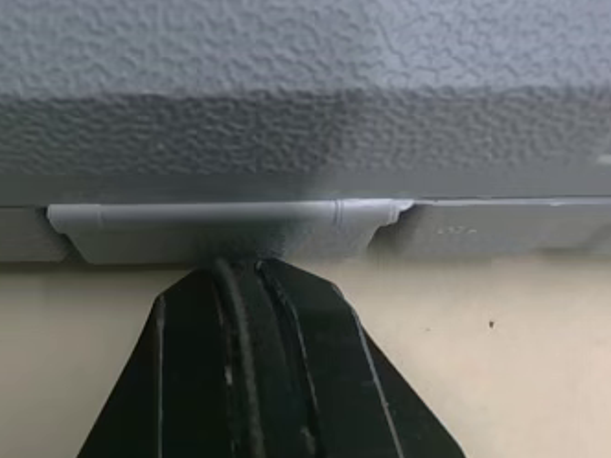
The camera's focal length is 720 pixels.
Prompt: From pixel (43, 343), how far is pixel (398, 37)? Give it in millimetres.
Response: roughly 62 millimetres

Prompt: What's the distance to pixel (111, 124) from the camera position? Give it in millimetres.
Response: roughly 63 millimetres

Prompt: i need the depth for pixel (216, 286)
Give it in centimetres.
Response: roughly 7.7 centimetres

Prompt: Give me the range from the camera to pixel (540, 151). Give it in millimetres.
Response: roughly 75 millimetres

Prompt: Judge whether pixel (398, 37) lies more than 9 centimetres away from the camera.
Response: no

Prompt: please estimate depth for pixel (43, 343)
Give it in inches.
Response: roughly 3.7 inches

